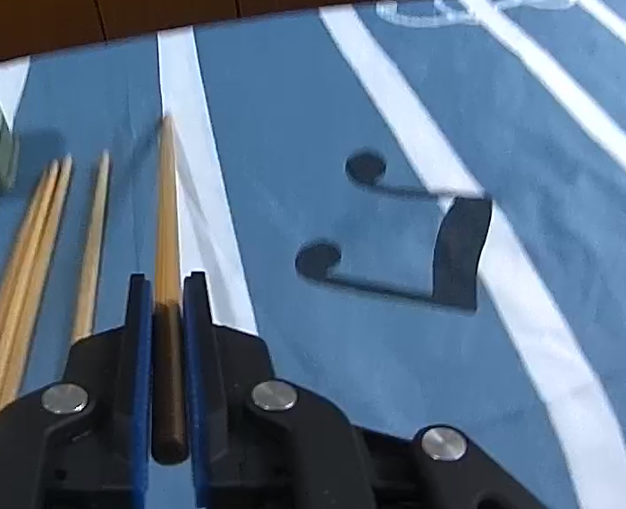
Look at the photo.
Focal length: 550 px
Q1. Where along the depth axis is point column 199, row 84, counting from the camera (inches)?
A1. 13.6 in.

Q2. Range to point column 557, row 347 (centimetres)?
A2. 22.0 cm.

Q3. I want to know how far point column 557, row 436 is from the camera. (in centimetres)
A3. 19.4 cm.

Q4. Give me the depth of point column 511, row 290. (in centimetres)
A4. 24.0 cm.

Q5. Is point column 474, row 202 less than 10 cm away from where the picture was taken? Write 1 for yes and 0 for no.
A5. 0

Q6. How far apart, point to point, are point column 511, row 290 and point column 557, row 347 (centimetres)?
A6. 3.5 cm.

